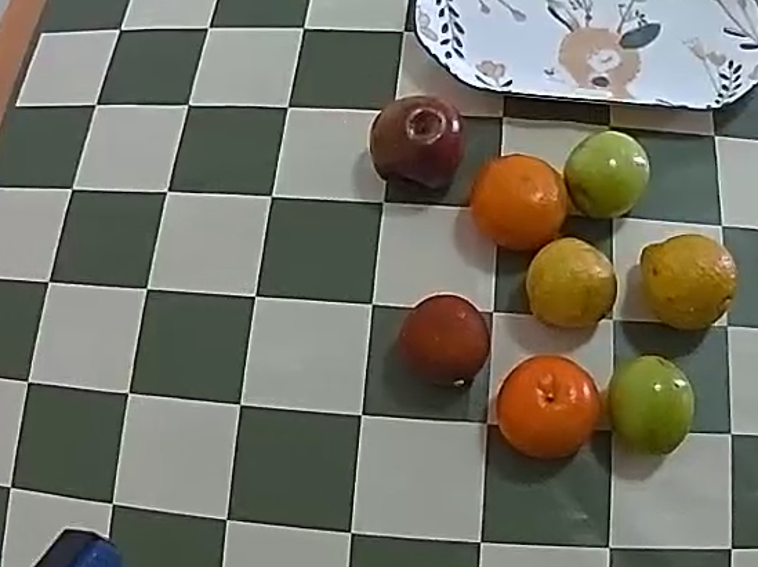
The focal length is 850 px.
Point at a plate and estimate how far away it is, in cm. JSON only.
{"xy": [518, 13], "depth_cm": 64.7}
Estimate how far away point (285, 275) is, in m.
0.570
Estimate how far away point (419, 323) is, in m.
0.514
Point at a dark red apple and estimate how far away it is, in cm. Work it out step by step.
Pixel: (417, 138)
Endpoints: (370, 129), (462, 149)
Size in pixels = sqrt((462 - 370)^2 + (149 - 129)^2) = 94 px
Physical size ≈ 6.3 cm
Depth = focal length * physical size / size in pixels = 850 * 6.3 / 94 = 57.0 cm
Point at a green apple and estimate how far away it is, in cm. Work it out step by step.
Pixel: (609, 168)
Endpoints: (569, 192), (645, 155)
Size in pixels = sqrt((645 - 569)^2 + (192 - 155)^2) = 85 px
Physical size ≈ 5.7 cm
Depth = focal length * physical size / size in pixels = 850 * 5.7 / 85 = 57.0 cm
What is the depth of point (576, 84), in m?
0.621
